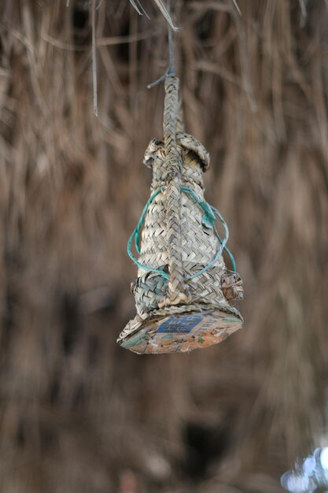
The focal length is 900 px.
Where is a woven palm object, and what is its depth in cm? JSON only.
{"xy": [178, 251], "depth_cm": 90.9}
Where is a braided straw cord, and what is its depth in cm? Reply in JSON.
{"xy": [172, 194], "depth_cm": 93.5}
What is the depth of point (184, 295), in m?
0.886
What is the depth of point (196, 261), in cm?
95.6
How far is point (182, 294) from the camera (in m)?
0.887
